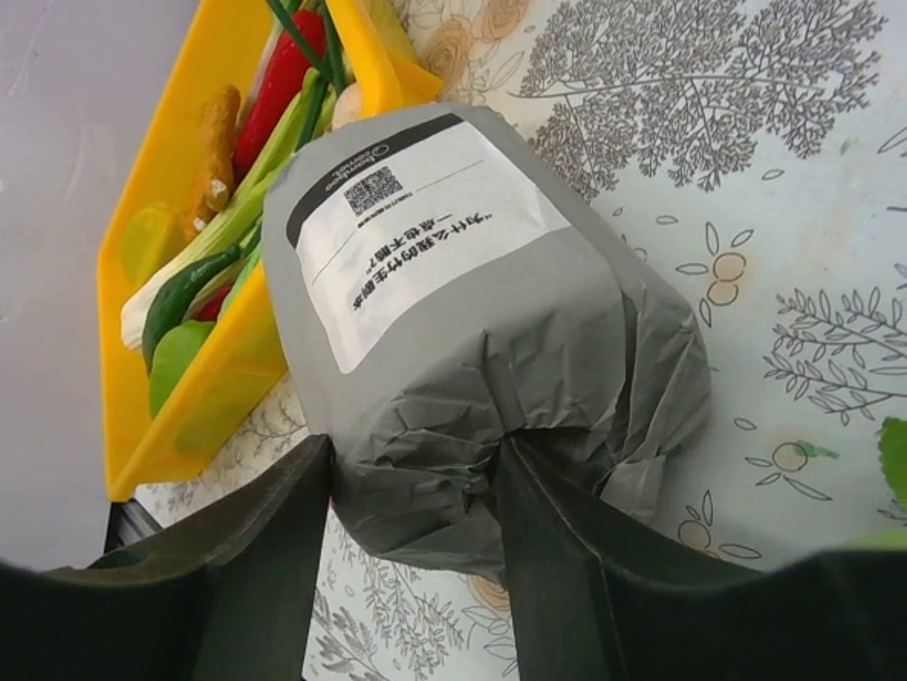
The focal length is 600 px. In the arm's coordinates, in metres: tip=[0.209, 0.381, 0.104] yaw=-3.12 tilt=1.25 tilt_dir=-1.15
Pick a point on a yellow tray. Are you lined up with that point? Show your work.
Yellow tray: at (239, 363)
Where the gripper would land, going straight down: (412, 451)
Error right in the picture ≈ -0.205 m
Error up in the picture ≈ 0.060 m
Picture right, in the arm's axes = (cos(yaw), sin(yaw)) = (cos(-3.12), sin(-3.12)) = (-1.000, -0.022)
Picture up, in the arm's axes = (-sin(yaw), cos(yaw)) = (0.022, -1.000)
Move = error right × picture right + error up × picture up = -0.205 × (-1.000, -0.022) + 0.060 × (0.022, -1.000) = (0.206, -0.055) m
Goal = tip + move = (0.209, 0.381) + (0.206, -0.055) = (0.415, 0.326) m
Distance to move = √(0.206² + (-0.055)²) = 0.213 m
Lined up (within 0.02 m)? 0.213 ≥ 0.02, so no
